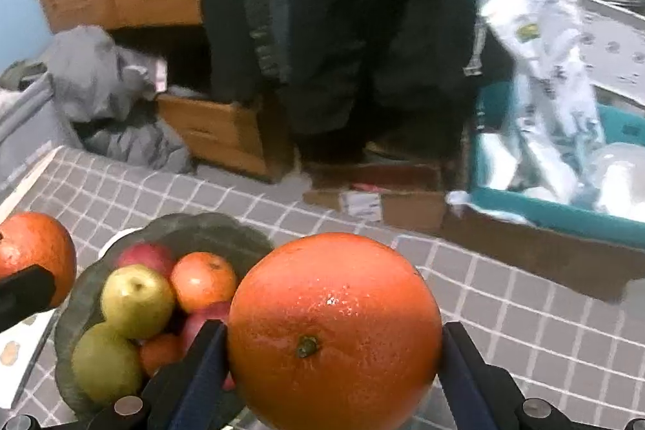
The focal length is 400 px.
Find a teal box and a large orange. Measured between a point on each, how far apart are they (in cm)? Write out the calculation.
Teal box: pixel (624, 126), depth ≈ 55.9 cm
Large orange: pixel (333, 325), depth ≈ 9.8 cm
Offset in the image plane ≈ 56.3 cm
Depth offset = 55.9 - 9.8 = 46.1 cm
Straight-line distance = √(offset in the image plane² + depth offset²) = √(56.3² + 46.1²) = 72.8 cm
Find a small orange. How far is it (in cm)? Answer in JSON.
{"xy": [204, 278], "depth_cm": 33.1}
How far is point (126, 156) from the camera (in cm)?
84.6
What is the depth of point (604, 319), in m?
0.305
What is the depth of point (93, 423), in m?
0.065
